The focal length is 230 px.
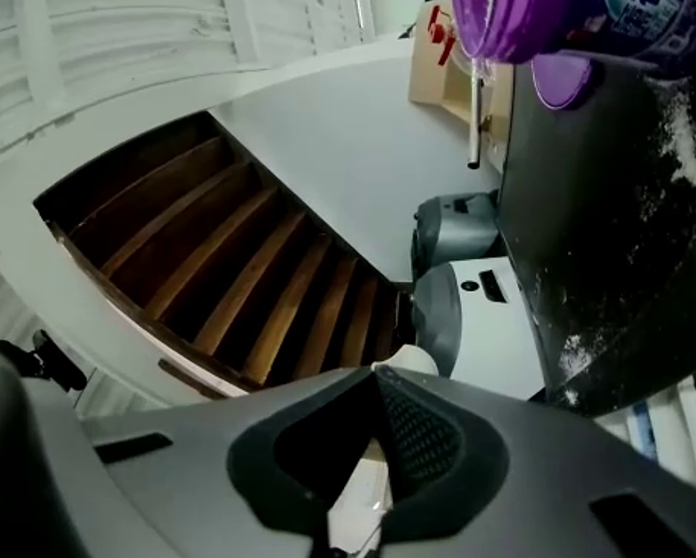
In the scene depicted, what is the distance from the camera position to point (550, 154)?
0.800 ft

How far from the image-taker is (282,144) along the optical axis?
4.677 ft

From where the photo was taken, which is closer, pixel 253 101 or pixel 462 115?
pixel 462 115

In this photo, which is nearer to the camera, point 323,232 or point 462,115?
point 462,115

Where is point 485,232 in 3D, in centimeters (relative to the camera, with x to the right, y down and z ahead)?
(64.5, -21.3, 96.1)

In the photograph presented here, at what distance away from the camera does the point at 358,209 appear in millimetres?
1642

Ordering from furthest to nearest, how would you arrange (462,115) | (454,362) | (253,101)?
(253,101) → (462,115) → (454,362)

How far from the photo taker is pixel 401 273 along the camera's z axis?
1988 millimetres

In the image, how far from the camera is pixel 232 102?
4.254 ft

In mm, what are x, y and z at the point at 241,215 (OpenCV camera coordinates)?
(-666, -379, 1351)

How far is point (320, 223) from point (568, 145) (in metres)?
1.665

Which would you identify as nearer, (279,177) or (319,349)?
(319,349)

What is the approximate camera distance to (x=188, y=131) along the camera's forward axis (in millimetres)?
1236

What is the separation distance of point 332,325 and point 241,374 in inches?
25.01

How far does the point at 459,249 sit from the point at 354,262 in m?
0.957

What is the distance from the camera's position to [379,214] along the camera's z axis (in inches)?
64.20

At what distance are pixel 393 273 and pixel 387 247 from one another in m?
0.285

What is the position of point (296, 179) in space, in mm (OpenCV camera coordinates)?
(-388, -716, 1579)

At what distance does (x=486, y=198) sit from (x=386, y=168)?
2.184ft

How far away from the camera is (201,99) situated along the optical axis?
1.126m

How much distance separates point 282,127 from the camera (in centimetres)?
135.2

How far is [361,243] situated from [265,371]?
3.855ft

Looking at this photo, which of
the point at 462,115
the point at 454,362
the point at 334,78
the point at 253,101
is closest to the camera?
the point at 454,362
